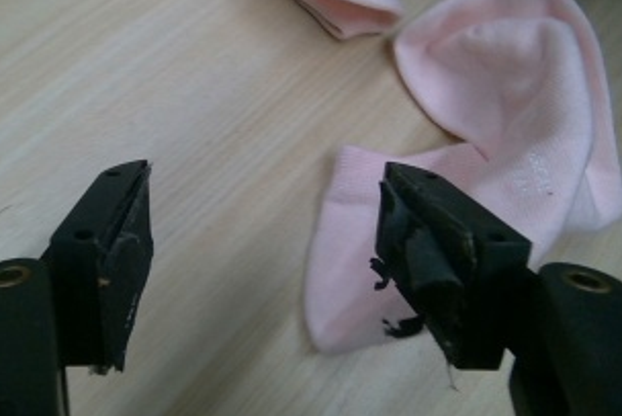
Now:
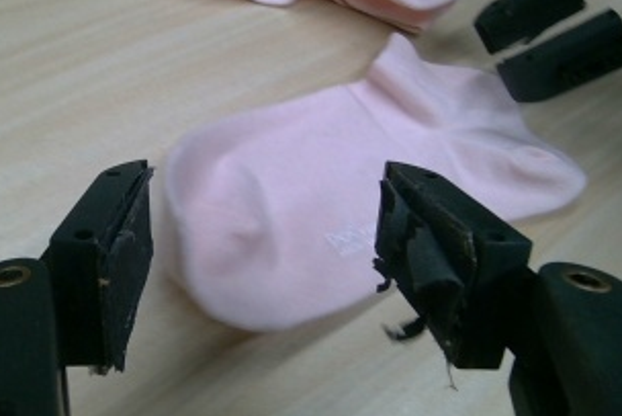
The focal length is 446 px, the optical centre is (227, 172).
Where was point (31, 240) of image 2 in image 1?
hidden
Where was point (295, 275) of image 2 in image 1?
[335, 311]
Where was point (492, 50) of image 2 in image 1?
moved
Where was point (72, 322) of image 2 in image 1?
on the gripper
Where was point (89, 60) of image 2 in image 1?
[37, 88]
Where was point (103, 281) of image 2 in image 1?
on the gripper
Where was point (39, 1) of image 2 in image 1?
out of view
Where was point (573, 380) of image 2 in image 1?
on the gripper
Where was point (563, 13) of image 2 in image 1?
moved
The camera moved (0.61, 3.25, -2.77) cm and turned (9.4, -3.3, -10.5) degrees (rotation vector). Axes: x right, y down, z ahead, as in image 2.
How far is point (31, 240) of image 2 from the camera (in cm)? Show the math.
In image 1: hidden, so can't triangulate
Estimated depth: about 14.0 cm
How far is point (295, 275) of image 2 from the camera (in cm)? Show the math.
In image 1: (335, 311)
Lens distortion: small
With the camera's turn undone = (335, 311) rotated by (-9.4, 3.3, 10.5) degrees = (335, 421)
Disparity in y = 421 - 275 = 146 px
Pixels from centre = 421 - 172 = 249 px
Depth = (focal length * move down - pixels from centre * move ahead) / disparity = (446 * 3.25 - 249 * (-2.77)) / 146 = (1449.5 - (-689.73)) / 146 = 2139.23 / 146 = 14.7 cm
